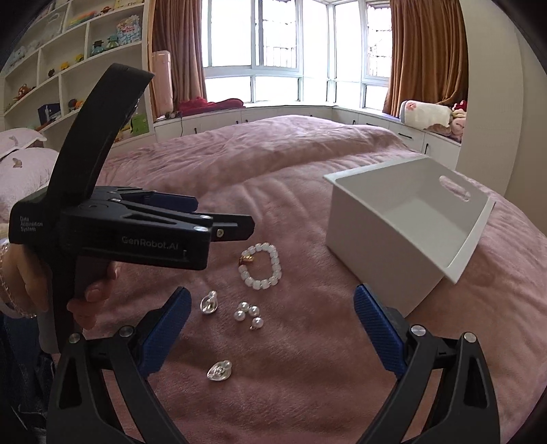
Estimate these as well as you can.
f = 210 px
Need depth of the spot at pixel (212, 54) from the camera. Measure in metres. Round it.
That's 1.56 m.
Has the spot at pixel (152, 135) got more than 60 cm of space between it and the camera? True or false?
true
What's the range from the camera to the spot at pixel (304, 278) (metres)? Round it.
Roughly 0.24 m from the viewpoint.
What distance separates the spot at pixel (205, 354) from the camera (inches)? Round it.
Estimated at 7 in.
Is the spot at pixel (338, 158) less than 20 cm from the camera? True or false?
false
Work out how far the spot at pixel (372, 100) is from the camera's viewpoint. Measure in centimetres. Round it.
203 cm or so.
